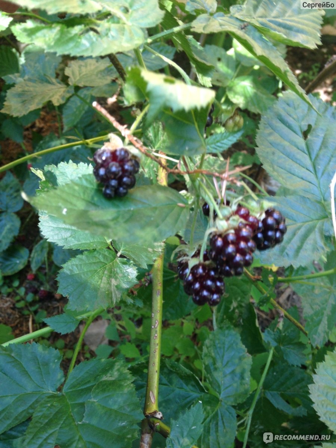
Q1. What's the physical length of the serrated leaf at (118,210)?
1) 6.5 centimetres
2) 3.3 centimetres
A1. 1

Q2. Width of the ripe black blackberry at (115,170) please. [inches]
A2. 0.7 inches

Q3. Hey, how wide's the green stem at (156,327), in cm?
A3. 0.5 centimetres

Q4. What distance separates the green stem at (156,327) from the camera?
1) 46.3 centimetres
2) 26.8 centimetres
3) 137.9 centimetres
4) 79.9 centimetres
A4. 2

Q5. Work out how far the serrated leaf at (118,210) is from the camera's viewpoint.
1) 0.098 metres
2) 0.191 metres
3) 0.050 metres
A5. 2

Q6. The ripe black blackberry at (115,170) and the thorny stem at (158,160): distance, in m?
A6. 0.022 metres

